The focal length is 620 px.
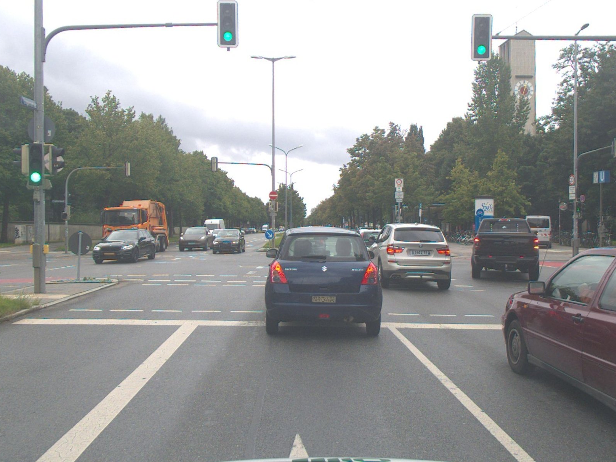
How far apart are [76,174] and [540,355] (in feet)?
170

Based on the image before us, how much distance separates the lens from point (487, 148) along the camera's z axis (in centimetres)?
7201

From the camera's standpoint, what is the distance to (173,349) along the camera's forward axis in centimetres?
780

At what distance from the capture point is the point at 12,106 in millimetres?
52305

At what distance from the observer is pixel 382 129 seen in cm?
7097

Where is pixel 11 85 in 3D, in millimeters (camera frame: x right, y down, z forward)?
(-24751, -11568, 51909)

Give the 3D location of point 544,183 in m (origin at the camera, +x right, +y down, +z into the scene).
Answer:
(24.50, -4.74, 64.35)

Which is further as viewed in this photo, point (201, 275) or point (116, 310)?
point (201, 275)

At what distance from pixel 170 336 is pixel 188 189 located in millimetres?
69527

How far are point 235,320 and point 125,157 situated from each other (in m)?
45.6

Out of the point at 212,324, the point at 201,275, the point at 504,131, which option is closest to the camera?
the point at 212,324

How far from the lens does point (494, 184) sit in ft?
160

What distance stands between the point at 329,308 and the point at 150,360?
7.99ft

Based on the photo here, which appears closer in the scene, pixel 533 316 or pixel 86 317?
pixel 533 316

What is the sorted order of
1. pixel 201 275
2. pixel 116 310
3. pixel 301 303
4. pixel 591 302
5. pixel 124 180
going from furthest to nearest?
pixel 124 180 → pixel 201 275 → pixel 116 310 → pixel 301 303 → pixel 591 302

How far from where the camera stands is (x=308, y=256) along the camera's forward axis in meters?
8.58

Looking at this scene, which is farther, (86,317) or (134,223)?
(134,223)

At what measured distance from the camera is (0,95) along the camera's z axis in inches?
2089

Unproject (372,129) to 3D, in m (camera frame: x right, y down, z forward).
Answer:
(7.45, -11.10, 71.45)

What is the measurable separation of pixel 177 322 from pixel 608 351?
6696 mm

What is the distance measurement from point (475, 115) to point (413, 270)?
6313cm

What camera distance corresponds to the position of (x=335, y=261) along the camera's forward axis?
8.35 meters

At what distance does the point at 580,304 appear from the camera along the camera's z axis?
563 cm
